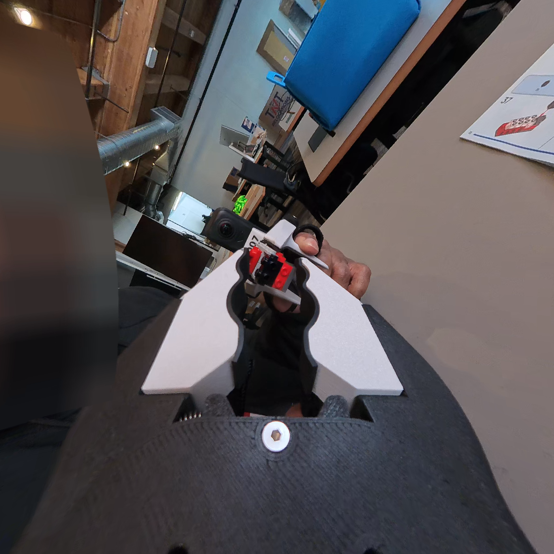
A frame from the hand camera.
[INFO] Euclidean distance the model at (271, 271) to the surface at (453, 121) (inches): 13
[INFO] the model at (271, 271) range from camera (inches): 5
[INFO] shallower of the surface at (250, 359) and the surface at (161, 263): surface at (250, 359)
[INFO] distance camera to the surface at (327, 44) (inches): 30
